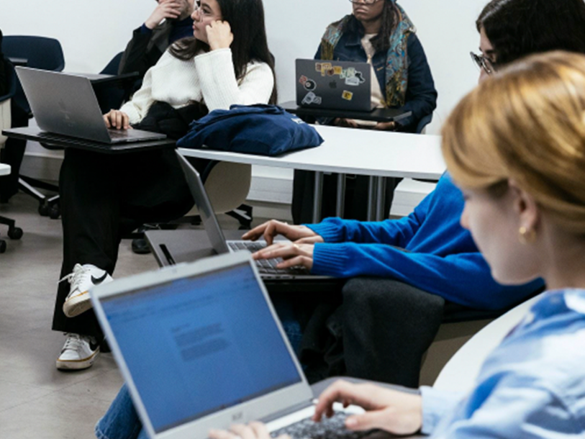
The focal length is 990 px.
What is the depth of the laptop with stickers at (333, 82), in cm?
390.4
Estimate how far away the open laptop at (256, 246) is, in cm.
200.8
